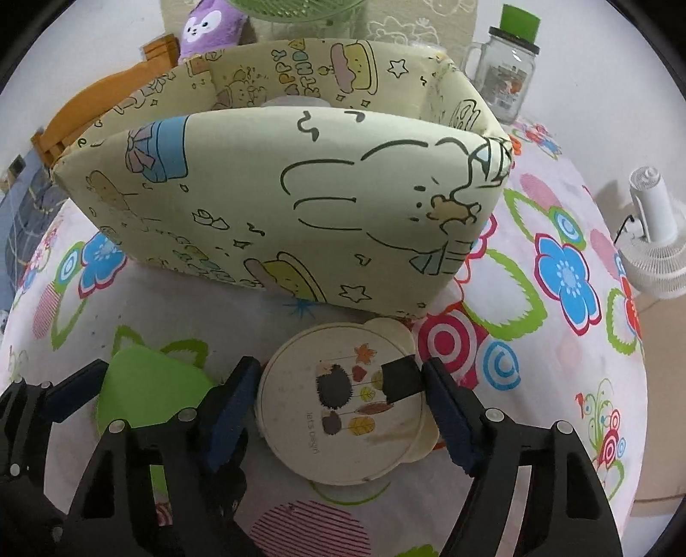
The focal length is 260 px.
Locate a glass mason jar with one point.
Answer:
(504, 82)

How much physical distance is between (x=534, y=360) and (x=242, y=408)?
0.502 feet

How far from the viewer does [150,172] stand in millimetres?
61

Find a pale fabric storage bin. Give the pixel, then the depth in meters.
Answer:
[300, 206], 0.069 meters

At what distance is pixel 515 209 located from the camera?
0.572 ft

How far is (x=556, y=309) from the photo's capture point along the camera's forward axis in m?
0.13

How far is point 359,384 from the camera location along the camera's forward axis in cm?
11.0

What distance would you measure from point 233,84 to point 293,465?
0.26 metres

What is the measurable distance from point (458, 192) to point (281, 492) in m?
0.13

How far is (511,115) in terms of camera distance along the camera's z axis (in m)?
0.24

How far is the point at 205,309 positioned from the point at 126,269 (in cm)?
8.8

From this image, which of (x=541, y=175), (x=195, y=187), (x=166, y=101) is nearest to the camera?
(x=195, y=187)

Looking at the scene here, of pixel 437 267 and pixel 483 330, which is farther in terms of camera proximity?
pixel 483 330

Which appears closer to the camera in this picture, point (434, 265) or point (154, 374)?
point (434, 265)

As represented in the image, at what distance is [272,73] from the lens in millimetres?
143

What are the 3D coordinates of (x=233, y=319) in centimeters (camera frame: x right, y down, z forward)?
(-5.7, 1.4, 13.1)

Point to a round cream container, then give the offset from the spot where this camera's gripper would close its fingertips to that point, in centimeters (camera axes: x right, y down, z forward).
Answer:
(343, 403), offset (0.0, 1.0, -2.3)

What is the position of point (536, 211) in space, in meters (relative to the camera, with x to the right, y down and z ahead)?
(0.171, -0.072, 0.177)

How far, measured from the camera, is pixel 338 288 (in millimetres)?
109

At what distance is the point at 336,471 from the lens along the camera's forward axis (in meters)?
0.09
